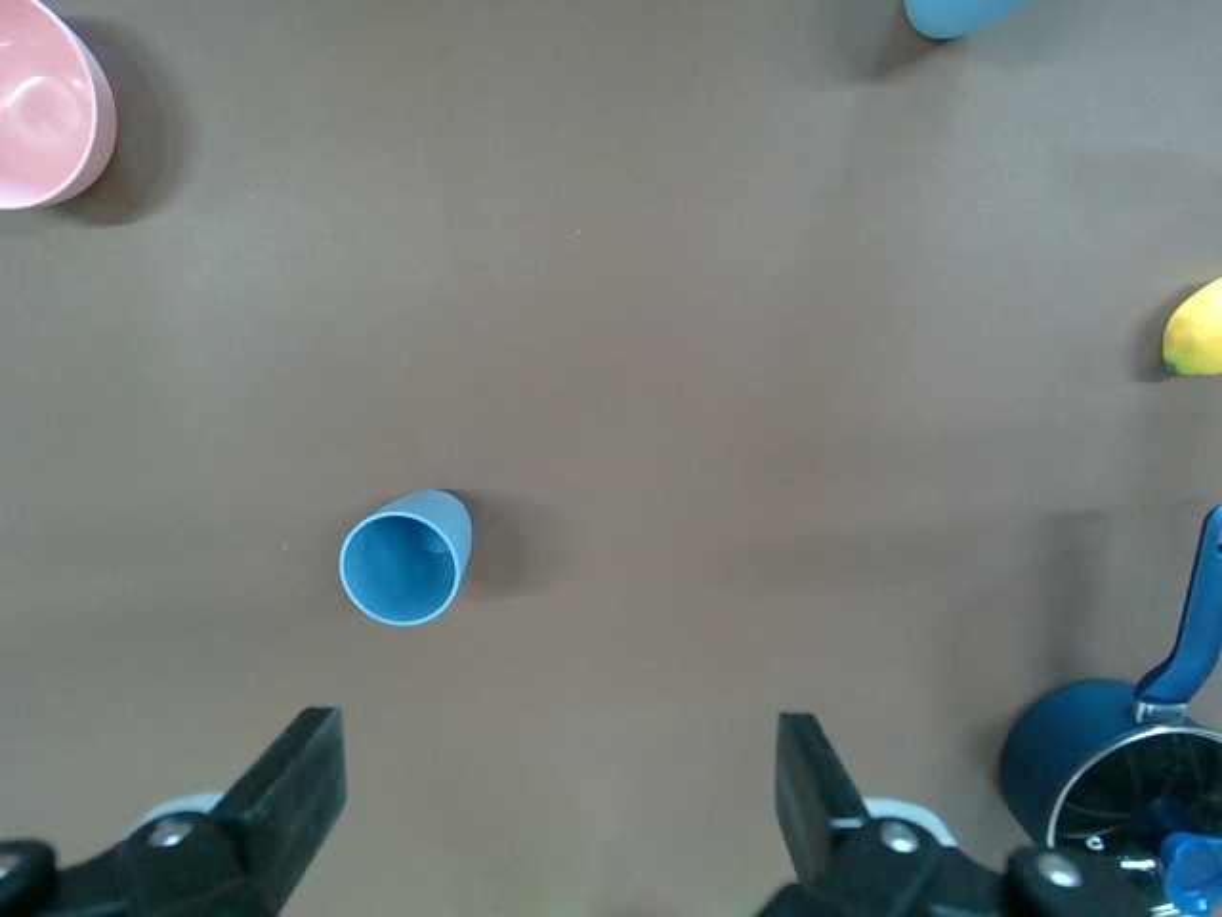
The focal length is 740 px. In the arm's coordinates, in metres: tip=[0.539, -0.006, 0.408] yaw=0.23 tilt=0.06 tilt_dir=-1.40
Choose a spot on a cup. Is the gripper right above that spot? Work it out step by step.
Cup: pixel (405, 554)
Where the gripper would land: (598, 443)
Error right in the picture ≈ -0.145 m
Error up in the picture ≈ -0.078 m
Picture right, in the arm's axes = (cos(yaw), sin(yaw)) = (cos(0.23), sin(0.23)) = (0.974, 0.228)
Picture up, in the arm's axes = (-sin(yaw), cos(yaw)) = (-0.228, 0.974)
Move = error right × picture right + error up × picture up = -0.145 × (0.974, 0.228) + (-0.078) × (-0.228, 0.974) = (-0.123, -0.109) m
Target = tip + move = (0.539, -0.006) + (-0.123, -0.109) = (0.416, -0.115) m
Length of the move = √((-0.123)² + (-0.109)²) = 0.164 m
Lined up (within 0.02 m)? 0.164 ≥ 0.02, so no
